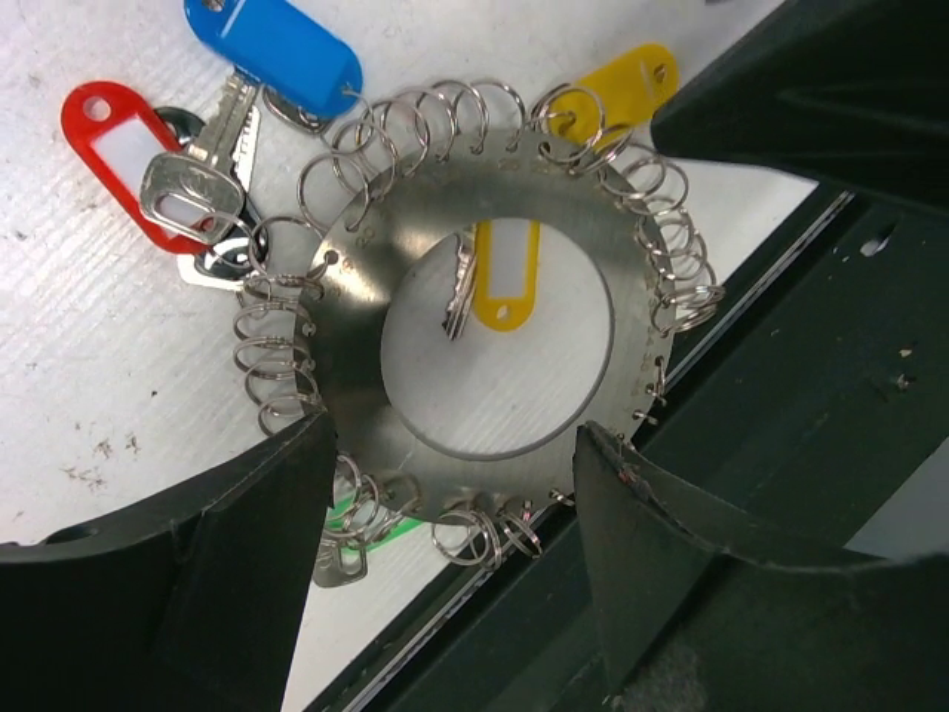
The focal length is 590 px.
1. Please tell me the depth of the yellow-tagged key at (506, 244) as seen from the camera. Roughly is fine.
~196 mm.
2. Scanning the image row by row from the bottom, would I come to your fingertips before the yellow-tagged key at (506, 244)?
Yes.
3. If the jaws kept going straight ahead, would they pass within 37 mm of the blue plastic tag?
No.
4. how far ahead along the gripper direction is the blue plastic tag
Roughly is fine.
~80 mm.
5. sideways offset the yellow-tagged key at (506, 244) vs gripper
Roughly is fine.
16 mm to the right.
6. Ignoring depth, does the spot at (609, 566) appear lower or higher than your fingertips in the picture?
Lower.
